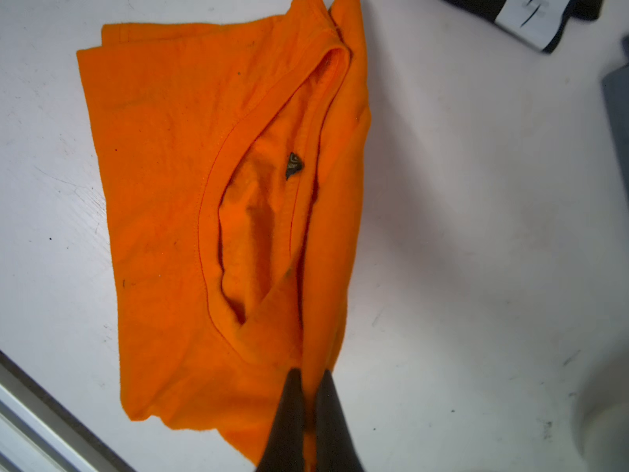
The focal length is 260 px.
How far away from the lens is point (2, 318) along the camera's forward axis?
200mm

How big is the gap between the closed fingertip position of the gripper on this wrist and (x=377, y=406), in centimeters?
17.8

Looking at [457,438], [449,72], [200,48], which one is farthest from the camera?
[457,438]

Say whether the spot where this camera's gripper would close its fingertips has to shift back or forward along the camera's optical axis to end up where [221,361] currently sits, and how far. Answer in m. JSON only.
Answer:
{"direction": "forward", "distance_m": 0.097}

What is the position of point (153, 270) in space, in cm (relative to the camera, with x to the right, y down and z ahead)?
(-12.2, 2.4, 19.7)

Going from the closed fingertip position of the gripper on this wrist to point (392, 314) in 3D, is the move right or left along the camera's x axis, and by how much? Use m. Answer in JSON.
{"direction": "right", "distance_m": 0.069}

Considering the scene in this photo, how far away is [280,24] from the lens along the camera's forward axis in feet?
0.63

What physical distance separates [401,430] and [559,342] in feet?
0.54

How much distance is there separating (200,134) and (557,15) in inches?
11.99

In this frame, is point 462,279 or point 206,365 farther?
point 462,279

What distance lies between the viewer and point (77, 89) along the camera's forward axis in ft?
0.62

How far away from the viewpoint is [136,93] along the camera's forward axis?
0.19 m

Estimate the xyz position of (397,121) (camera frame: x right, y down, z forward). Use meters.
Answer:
(0.068, -0.087, 0.217)

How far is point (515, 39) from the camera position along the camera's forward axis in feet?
0.73

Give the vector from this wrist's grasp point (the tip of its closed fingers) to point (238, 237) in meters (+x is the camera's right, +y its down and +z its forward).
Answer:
(-0.053, -0.049, 0.095)

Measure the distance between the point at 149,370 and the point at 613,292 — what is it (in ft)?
1.35

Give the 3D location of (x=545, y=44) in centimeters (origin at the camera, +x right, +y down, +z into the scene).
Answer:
(19.4, -15.0, 22.5)

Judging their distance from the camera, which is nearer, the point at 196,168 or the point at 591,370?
the point at 196,168

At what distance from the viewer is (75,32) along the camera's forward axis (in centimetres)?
18.7

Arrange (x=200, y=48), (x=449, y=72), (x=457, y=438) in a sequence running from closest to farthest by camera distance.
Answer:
(x=200, y=48), (x=449, y=72), (x=457, y=438)

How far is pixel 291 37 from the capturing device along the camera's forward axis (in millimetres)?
190

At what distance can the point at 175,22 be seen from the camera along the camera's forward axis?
0.19 metres

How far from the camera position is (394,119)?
21.7 cm

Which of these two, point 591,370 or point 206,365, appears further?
point 591,370

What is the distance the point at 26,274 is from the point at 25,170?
2.92 inches

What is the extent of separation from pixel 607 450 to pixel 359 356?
26.9 cm

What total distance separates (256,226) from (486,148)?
0.20m
